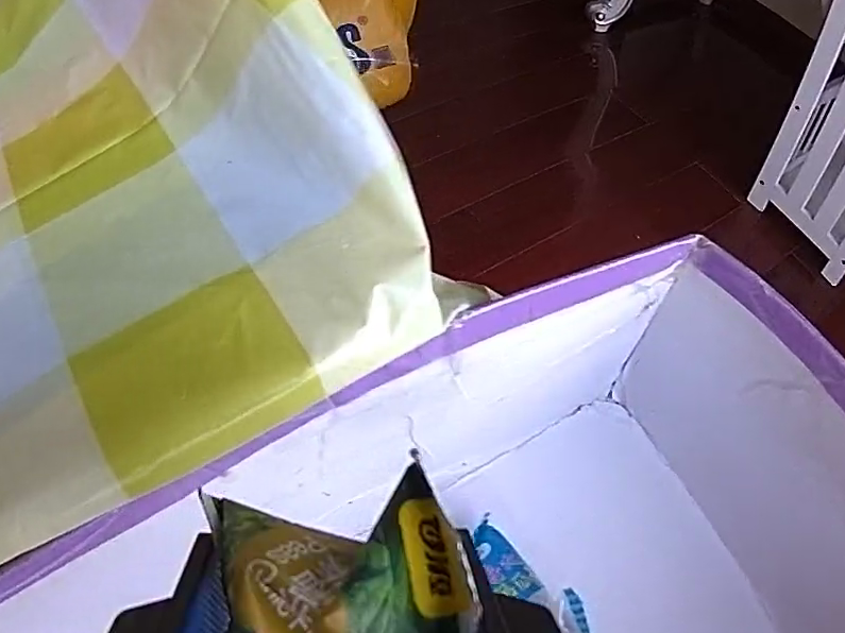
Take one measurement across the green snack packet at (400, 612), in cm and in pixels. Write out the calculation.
True size: about 1.8 cm
Endpoints: (345, 609), (467, 617)
Size in the image = sqrt((467 - 345)^2 + (617 - 609)^2) = 122 px
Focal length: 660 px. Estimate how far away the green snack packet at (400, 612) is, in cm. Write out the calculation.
Distance from the camera = focal length * true size / size in the image = 660 * 1.8 / 122 = 9.7 cm
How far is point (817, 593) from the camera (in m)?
0.21
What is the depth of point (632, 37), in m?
1.20
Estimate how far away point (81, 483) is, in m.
0.15
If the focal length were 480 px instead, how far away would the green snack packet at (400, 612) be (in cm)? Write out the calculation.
Distance from the camera = focal length * true size / size in the image = 480 * 1.8 / 122 = 7.1 cm
